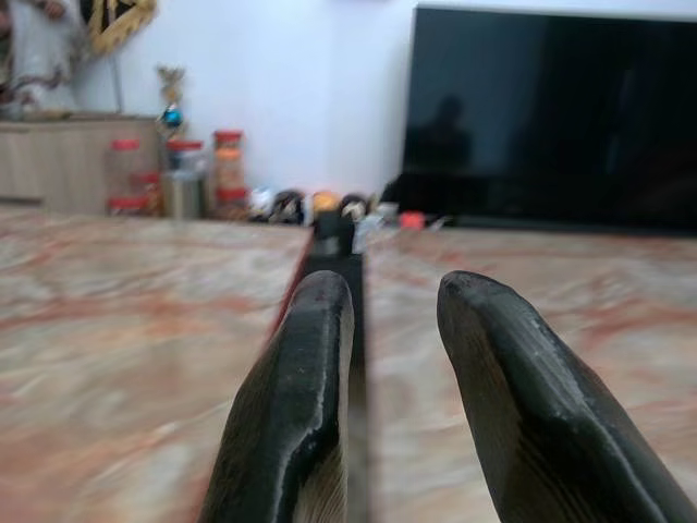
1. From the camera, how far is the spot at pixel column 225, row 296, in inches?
Close to 21.0 in.
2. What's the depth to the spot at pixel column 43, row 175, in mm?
The depth is 962 mm.
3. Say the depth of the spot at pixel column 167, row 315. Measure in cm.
Around 48.2 cm.
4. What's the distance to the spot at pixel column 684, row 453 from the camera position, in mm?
Approximately 302 mm.
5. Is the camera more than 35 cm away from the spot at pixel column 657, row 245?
Yes.
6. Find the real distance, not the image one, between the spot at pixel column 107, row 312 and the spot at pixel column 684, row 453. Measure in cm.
About 53.5 cm.
